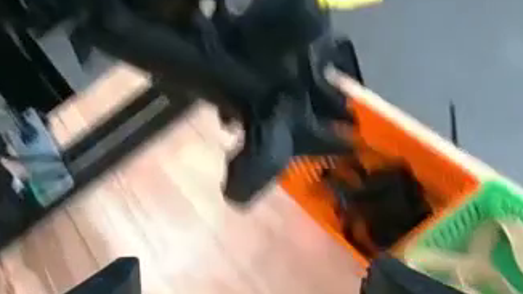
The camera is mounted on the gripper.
> Relative to the gripper, is the orange basket seen at 450,182 positioned on the left or the right in this image? Answer in JSON.
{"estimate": "right"}
> If the gripper travels 80 centimetres the way it's pointing, do its fingertips pass the point level with the orange basket seen at 450,182? Answer in JSON.
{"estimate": true}
